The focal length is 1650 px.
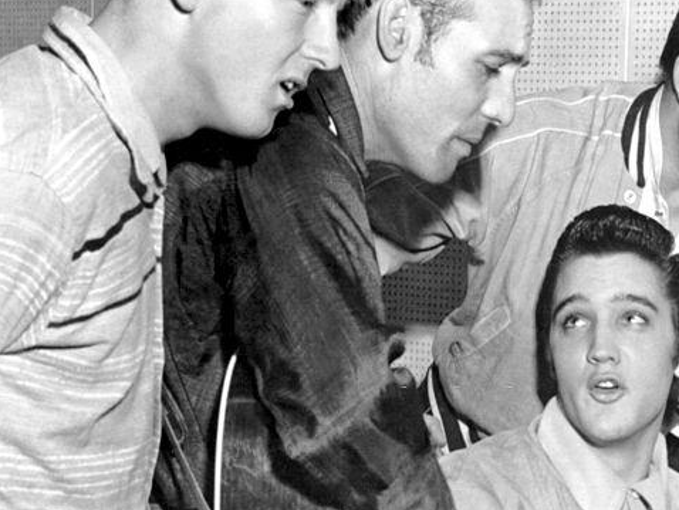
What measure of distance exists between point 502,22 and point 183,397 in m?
0.86

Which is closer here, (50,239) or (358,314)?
(50,239)

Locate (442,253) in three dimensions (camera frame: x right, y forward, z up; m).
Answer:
(0.26, 4.21, 0.00)

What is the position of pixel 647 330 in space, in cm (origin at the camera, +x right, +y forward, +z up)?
(56, 300, -14)

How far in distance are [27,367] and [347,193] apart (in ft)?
2.19

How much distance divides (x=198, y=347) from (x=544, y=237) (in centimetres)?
109

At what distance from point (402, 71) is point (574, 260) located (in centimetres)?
54

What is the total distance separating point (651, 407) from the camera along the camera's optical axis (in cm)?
292

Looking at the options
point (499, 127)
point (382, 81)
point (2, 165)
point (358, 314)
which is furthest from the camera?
point (499, 127)

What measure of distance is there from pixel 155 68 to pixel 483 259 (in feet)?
5.15

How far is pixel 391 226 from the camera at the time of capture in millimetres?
3350

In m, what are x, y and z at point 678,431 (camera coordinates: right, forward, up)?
(0.73, 3.53, -0.38)

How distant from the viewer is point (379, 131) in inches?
110

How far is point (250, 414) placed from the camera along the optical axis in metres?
2.50

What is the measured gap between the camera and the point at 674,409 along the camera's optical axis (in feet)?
11.6

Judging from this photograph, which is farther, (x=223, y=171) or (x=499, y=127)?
(x=499, y=127)

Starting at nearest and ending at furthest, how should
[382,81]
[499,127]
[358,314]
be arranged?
[358,314] → [382,81] → [499,127]

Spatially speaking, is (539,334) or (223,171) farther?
(539,334)

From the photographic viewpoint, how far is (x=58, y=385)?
1.94 m

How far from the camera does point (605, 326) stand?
2.98 metres

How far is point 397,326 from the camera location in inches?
167

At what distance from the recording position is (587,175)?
136 inches

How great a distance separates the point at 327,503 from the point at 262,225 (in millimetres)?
425
